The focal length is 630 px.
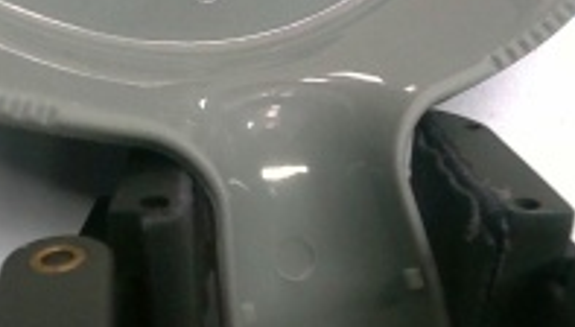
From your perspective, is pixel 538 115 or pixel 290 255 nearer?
pixel 290 255

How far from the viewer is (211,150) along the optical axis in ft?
0.310

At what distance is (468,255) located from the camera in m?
0.082

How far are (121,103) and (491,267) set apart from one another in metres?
0.056

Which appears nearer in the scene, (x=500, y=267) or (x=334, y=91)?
(x=500, y=267)

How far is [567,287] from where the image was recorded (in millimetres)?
73

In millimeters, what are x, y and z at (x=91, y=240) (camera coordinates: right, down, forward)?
(-24, 10, 76)

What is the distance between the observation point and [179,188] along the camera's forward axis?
8.3 centimetres

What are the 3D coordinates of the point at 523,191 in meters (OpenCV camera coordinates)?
(0.030, 0.004, 0.081)

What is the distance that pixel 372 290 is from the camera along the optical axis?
88 millimetres

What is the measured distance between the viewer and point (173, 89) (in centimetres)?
9.8

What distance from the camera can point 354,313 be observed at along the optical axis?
0.086 m

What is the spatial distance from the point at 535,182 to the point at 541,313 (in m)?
0.017

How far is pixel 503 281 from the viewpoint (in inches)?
3.06

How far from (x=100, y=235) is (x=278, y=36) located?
0.048 metres

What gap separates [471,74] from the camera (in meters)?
0.108

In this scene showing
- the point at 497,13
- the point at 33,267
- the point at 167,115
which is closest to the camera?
the point at 33,267

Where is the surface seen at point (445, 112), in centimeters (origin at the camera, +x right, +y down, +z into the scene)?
(2.6, -0.8, 10.6)

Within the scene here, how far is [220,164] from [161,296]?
2.4cm

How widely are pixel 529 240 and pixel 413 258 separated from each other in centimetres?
1.8

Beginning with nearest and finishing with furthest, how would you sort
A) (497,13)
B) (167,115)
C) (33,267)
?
(33,267), (167,115), (497,13)

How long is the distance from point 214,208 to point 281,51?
35mm
